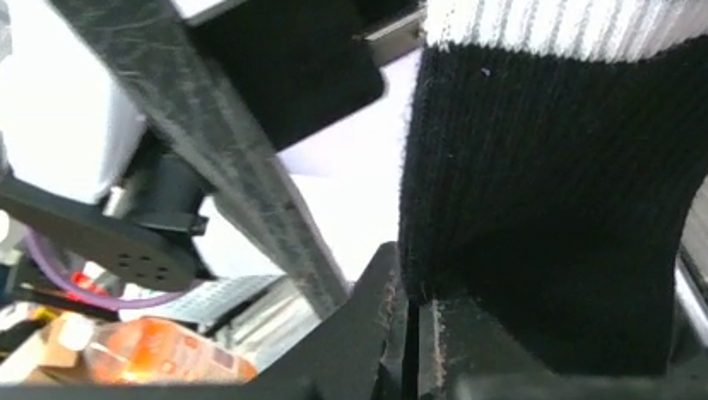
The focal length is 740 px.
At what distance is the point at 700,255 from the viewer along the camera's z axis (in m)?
0.501

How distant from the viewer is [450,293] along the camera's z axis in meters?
0.113

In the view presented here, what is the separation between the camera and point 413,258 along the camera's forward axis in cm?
11.9

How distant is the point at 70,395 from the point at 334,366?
0.052m

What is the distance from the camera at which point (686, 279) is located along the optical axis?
0.496 meters

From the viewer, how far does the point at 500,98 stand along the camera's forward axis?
101 millimetres

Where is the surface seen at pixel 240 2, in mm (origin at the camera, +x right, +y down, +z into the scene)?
(-27, -47, 179)

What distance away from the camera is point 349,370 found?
0.274ft

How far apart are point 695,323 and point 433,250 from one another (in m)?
0.422

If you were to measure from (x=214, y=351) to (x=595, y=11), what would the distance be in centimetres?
73.0

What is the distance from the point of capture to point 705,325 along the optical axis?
46.7 cm

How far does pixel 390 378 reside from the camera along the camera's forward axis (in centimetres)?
8.3

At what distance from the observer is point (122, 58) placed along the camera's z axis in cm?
16.4

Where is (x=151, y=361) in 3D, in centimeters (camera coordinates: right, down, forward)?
(-19.3, 15.6, 74.2)

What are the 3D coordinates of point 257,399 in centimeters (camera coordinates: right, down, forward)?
(-0.4, 1.0, 3.6)
